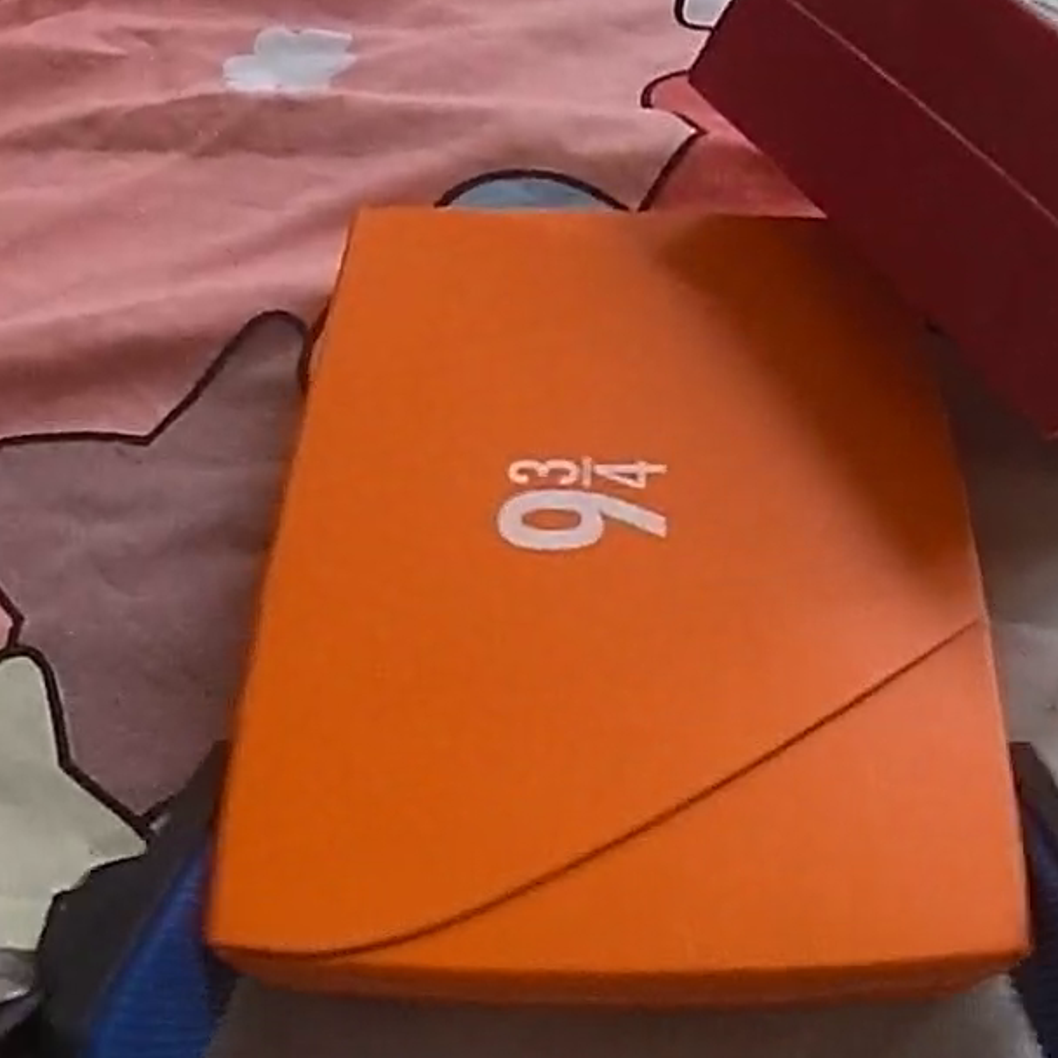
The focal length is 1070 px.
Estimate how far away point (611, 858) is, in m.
0.091
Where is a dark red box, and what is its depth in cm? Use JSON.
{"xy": [1004, 202], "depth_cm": 10.4}
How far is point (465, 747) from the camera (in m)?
0.098
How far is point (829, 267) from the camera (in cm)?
13.6
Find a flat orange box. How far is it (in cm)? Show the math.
Location: (622, 620)
Opposite edges: (255, 603), (986, 613)
Size in pixels = sqrt((986 - 255)**2 + (613 - 603)**2) = 731 px
Actual size ~ 7.6 cm
Depth = focal length * actual size / size in pixels = 1070 * 7.6 / 731 = 11.1 cm
